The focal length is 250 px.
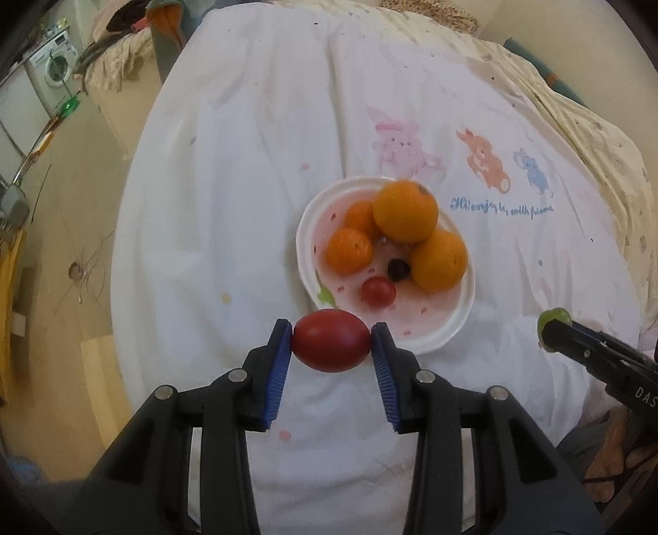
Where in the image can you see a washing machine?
(56,66)

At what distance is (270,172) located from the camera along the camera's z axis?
266 millimetres

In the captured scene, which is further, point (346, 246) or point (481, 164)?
point (481, 164)

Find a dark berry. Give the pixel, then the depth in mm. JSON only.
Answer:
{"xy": [397, 270], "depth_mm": 248}

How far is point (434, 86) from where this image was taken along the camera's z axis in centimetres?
43.0

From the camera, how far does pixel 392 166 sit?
317 mm

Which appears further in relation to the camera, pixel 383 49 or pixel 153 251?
pixel 383 49

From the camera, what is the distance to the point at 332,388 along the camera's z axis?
202mm

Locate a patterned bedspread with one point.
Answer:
(596, 136)

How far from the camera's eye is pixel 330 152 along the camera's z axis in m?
0.299

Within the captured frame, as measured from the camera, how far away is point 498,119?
445 mm

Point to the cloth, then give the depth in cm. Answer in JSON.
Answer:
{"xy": [246, 205], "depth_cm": 24.2}

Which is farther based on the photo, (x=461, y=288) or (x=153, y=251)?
(x=461, y=288)

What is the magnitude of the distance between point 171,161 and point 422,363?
34.9cm

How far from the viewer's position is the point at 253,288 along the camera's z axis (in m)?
0.213

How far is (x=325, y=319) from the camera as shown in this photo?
4.49 inches

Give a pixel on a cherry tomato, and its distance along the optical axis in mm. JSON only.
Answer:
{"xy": [378, 291], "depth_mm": 226}

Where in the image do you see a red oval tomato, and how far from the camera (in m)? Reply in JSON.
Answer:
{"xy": [331, 347], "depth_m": 0.108}

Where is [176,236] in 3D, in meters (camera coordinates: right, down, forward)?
(-0.143, -0.026, 0.203)

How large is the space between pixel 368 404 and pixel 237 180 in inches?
10.21

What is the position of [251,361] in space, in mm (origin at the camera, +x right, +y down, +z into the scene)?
(-31, 37, 89)

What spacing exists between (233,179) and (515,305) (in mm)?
378

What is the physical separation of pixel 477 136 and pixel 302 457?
55.8 cm
